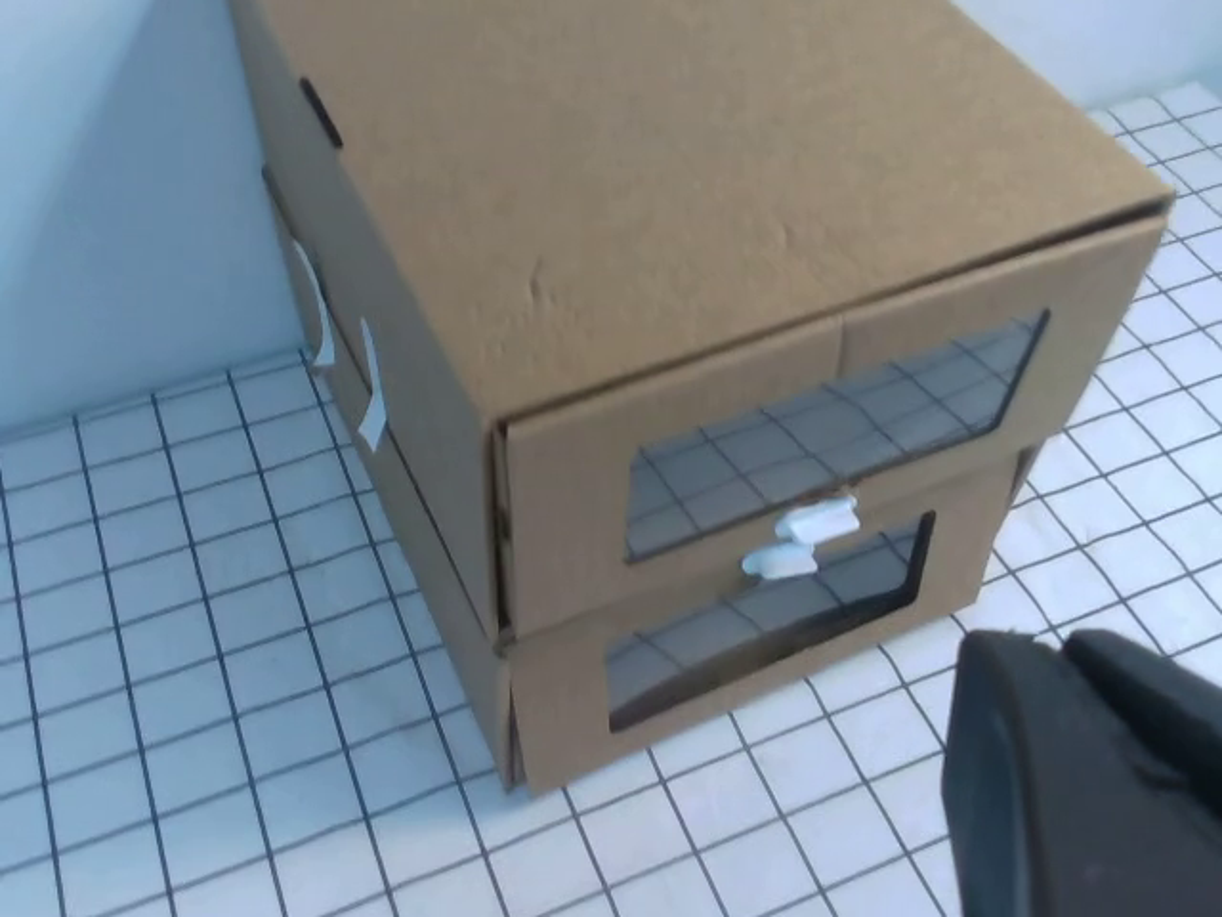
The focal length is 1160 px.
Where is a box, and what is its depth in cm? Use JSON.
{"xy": [621, 234], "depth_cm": 42.3}
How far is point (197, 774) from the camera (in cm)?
59.3
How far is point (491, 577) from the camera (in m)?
0.428
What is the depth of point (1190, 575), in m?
0.676
